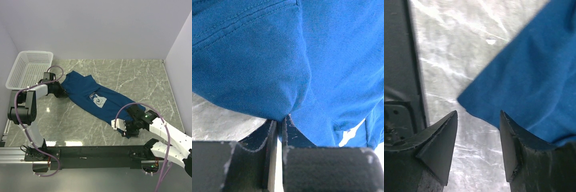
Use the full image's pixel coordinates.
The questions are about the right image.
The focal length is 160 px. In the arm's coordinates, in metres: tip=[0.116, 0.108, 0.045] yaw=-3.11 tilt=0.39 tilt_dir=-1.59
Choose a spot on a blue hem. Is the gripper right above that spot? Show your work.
Blue hem: at (545, 79)
Going straight down, the gripper lands at: (478, 96)
Offset right in the picture ≈ 0.072 m
Offset up in the picture ≈ 0.022 m
Picture right, in the arm's axes = (cos(yaw), sin(yaw)) = (cos(-3.11), sin(-3.11)) = (-1.000, -0.032)
Picture up, in the arm's axes = (-sin(yaw), cos(yaw)) = (0.032, -1.000)
Move = offset right * picture right + offset up * picture up = 0.072 * (-1.000, -0.032) + 0.022 * (0.032, -1.000) = (-0.071, -0.024) m
Goal = tip + move = (0.116, 0.108) + (-0.071, -0.024) = (0.045, 0.084) m
Length of the move = sqrt((-0.071)^2 + (-0.024)^2) = 0.075 m
Lined up (within 0.02 m)? 0.075 >= 0.02, so no
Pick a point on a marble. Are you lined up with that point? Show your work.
Marble: at (452, 44)
Going straight down, the gripper lands at: (478, 96)
Offset right in the picture ≈ -0.025 m
Offset up in the picture ≈ 0.059 m
Picture right, in the arm's axes = (cos(yaw), sin(yaw)) = (cos(-3.11), sin(-3.11)) = (-1.000, -0.032)
Picture up, in the arm's axes = (-sin(yaw), cos(yaw)) = (0.032, -1.000)
Move = offset right * picture right + offset up * picture up = -0.025 * (-1.000, -0.032) + 0.059 * (0.032, -1.000) = (0.027, -0.058) m
Goal = tip + move = (0.116, 0.108) + (0.027, -0.058) = (0.143, 0.050) m
Length of the move = sqrt(0.027^2 + (-0.058)^2) = 0.064 m
Lined up (within 0.02 m)? 0.064 >= 0.02, so no
